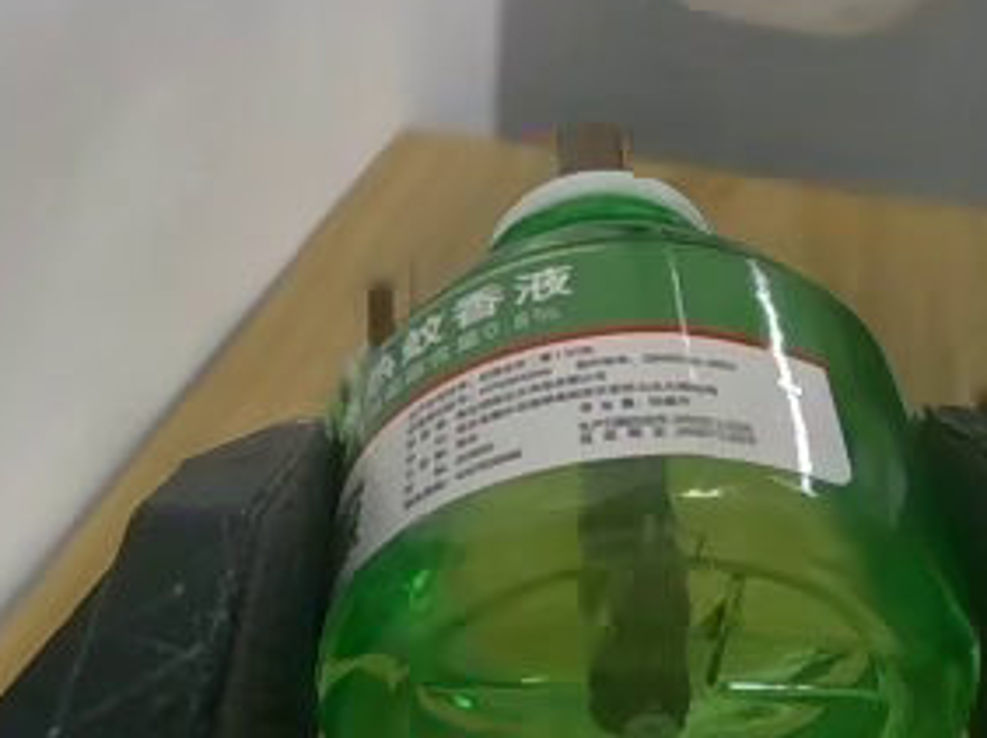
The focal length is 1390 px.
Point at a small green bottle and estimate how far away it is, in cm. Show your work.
Location: (649, 641)
Edge pixels: (341, 528), (918, 528)
Span in the image = 918 - 341 = 577 px
True span ≈ 3.6 cm
Depth = focal length · true span / span in the image = 1390 · 3.6 / 577 = 8.7 cm
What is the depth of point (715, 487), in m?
0.080
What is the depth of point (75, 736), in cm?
6.3
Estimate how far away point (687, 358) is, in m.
0.087
